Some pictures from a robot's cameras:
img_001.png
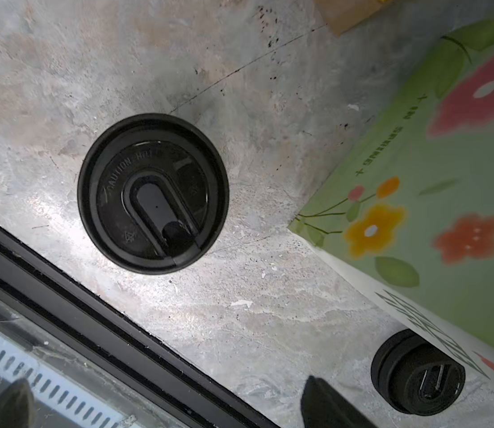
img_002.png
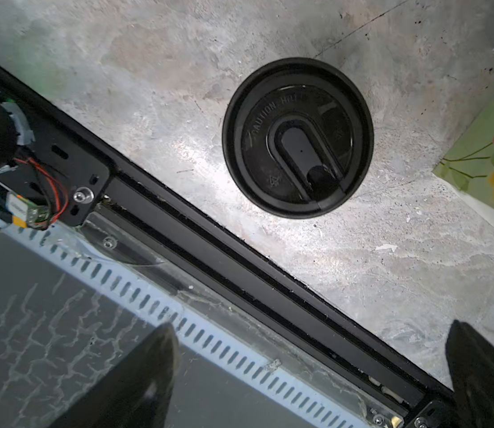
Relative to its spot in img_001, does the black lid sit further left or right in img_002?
right

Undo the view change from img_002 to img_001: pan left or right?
left

